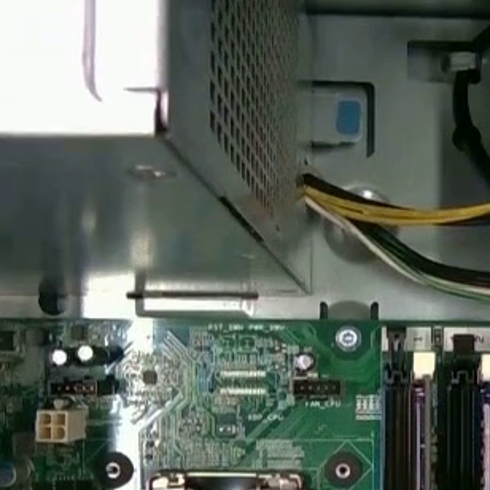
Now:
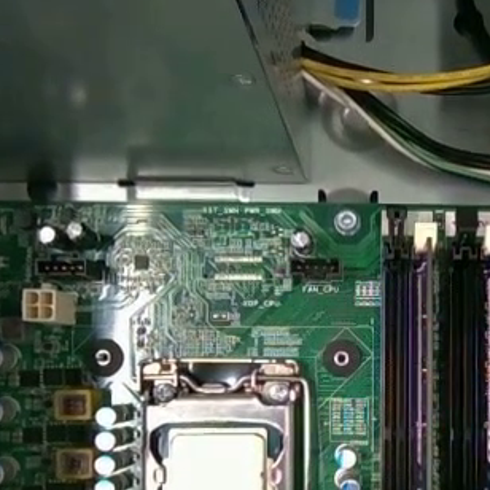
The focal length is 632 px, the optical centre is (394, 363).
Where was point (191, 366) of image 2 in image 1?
[198, 480]
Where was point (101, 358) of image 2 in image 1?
[111, 471]
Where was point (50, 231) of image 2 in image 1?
[61, 354]
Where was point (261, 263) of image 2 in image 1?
[265, 378]
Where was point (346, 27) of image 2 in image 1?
[347, 142]
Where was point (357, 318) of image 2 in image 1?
[357, 432]
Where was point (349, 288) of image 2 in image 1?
[350, 402]
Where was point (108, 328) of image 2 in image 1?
[118, 441]
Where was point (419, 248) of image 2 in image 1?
[417, 377]
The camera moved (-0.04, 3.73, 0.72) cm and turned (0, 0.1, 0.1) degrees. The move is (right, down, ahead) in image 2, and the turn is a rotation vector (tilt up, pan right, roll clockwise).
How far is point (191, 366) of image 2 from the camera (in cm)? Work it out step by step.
In image 1: (198, 480)
Lens distortion: small
Without the rotation = (198, 480) rotated by (0, -0.1, -0.1) degrees = (197, 480)
Shift in y = 480 − 366 = 114 px
Pixels from centre = 480 − 363 = 117 px
Depth = (focal length × move down − pixels from centre × move ahead) ÷ shift = (632 × 3.73 − 117 × 0.72) ÷ 114 = (2357.36 − 84.24) ÷ 114 = 2273.12 ÷ 114 = 19.9 cm
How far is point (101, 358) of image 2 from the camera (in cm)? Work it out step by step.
In image 1: (111, 471)
Lens distortion: small
Without the rotation = (111, 471) rotated by (0, -0.1, -0.1) degrees = (110, 472)
Shift in y = 472 − 358 = 114 px
Pixels from centre = 472 − 363 = 109 px
Depth = (focal length × move down − pixels from centre × move ahead) ÷ shift = (632 × 3.73 − 109 × 0.72) ÷ 114 = (2357.36 − 78.48) ÷ 114 = 2278.88 ÷ 114 = 20.0 cm
